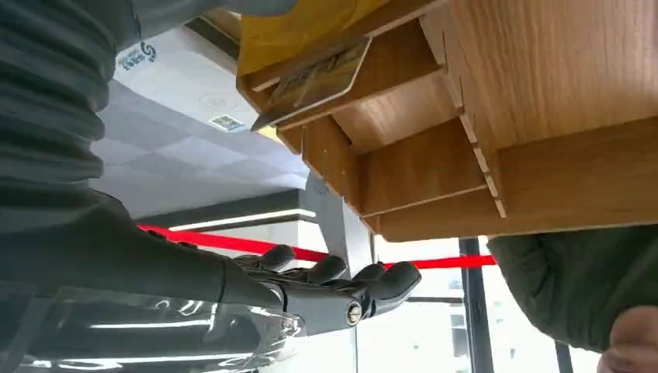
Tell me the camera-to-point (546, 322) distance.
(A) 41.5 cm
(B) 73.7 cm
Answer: B
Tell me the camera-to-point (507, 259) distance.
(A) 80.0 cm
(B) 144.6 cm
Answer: A
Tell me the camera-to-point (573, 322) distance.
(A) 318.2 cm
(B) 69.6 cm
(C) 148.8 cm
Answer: B
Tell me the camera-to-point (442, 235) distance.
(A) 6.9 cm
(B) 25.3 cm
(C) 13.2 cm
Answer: B
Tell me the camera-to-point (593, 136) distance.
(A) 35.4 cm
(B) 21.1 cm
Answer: B
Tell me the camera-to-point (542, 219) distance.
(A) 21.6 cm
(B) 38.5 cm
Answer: A
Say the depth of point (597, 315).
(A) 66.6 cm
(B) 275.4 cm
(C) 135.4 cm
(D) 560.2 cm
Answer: A
